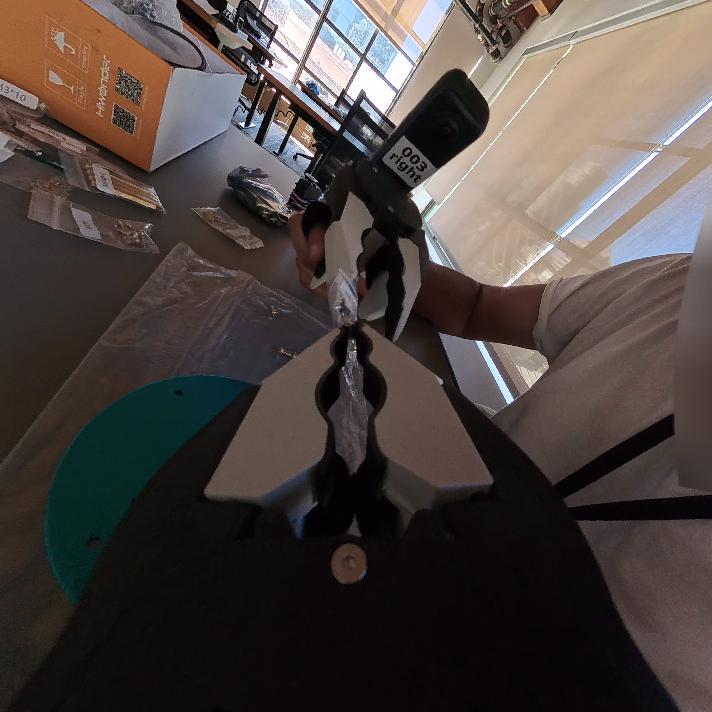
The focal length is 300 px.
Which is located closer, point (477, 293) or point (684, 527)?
point (684, 527)

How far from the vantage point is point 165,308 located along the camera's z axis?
0.19m

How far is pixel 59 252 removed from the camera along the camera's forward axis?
171 mm

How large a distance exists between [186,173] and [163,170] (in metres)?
0.03

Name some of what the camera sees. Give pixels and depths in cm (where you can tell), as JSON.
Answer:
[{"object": "orange cardboard box", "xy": [115, 77], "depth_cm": 22.9}, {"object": "small clear plastic bag", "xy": [351, 416]}]

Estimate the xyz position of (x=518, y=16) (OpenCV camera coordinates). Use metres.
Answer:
(2.325, -4.860, 4.272)

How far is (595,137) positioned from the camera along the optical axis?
2.29 meters

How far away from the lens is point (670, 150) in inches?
68.48

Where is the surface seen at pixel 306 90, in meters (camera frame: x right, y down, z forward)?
(-0.514, -2.778, 3.127)

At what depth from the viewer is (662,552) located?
0.768ft

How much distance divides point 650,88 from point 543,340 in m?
3.04

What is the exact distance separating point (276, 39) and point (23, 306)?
6761 mm

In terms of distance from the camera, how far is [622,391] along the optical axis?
0.986 feet

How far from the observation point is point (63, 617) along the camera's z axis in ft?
0.30

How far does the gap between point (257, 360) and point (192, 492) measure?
15.1cm

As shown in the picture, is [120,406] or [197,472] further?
[120,406]

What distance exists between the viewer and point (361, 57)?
4.83m

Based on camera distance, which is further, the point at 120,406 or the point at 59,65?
the point at 59,65
